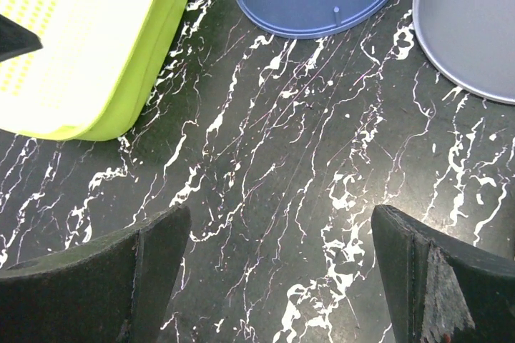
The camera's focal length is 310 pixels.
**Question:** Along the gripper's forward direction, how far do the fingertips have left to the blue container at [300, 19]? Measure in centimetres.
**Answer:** ~30.5 centimetres

